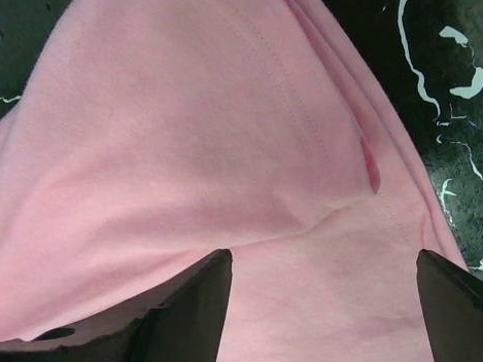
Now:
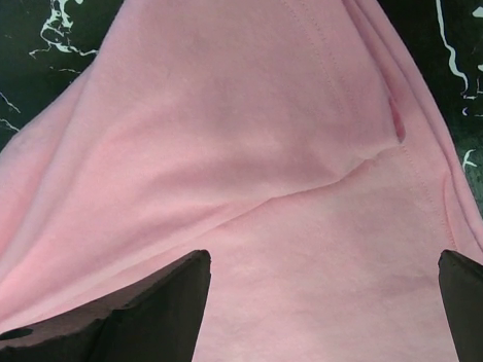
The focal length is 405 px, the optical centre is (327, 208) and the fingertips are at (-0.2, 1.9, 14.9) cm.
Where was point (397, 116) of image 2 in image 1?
[370, 159]
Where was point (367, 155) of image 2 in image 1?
[339, 205]
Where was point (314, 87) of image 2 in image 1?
[276, 127]
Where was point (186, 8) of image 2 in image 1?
[126, 44]
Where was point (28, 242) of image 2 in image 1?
out of view
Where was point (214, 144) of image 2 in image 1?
[169, 189]
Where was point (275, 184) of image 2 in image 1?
[238, 232]
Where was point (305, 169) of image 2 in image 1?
[271, 216]
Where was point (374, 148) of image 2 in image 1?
[347, 198]
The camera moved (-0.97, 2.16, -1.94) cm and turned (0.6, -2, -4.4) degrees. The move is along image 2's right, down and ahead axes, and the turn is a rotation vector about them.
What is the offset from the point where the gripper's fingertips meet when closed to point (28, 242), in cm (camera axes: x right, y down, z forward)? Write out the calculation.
In image 1: out of view, so can't triangulate
Estimated depth ≈ 26.0 cm
Right of the camera ≈ -19.5 cm
Down from the camera ≈ 2.2 cm
Offset = (right, down, depth) − fingertips = (-19.5, 2.2, 26.0) − (-0.2, 1.9, 14.9) = (-19.3, 0.3, 11.1) cm
Between the fingers? no
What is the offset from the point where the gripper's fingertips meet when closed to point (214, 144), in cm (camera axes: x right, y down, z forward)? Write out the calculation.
In image 1: (169, 189)
Lens distortion: small
Corrected for the turn = (169, 189) rotated by (-0.6, 2, 4.4) degrees = (187, 182)
Shift in y = 182 − 144 = 38 px
Pixels from centre = 182 − 208 = -26 px
Depth = (focal length × move down − pixels from centre × move ahead) ÷ shift = (405 × 2.16 − (-26) × (-1.94)) ÷ 38 = (874.8 − 50.44) ÷ 38 = 824.36 ÷ 38 = 21.7 cm
Right of the camera = (x − centre x) × depth ÷ focal length = (214 − 327) × 21.7 ÷ 405 = -6.1 cm
Down from the camera = (y − centre y) × depth ÷ focal length = (144 − 208) × 21.7 ÷ 405 = -3.4 cm
Offset = (right, down, depth) − fingertips = (-6.1, -3.4, 21.7) − (-0.2, 1.9, 14.9) = (-5.9, -5.3, 6.8) cm
Between the fingers? no
